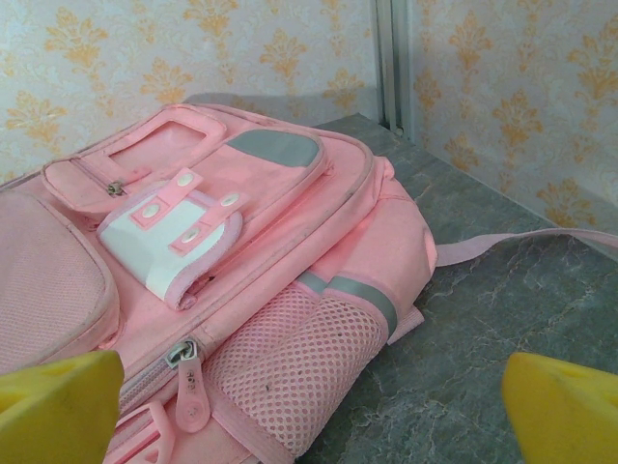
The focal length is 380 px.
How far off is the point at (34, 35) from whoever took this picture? about 37.1 cm
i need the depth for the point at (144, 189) about 28.5 cm
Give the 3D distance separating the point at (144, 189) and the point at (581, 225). about 36.7 cm
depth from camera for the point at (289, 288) about 21.0 cm
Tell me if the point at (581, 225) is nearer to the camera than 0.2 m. no
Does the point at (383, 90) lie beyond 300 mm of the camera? yes
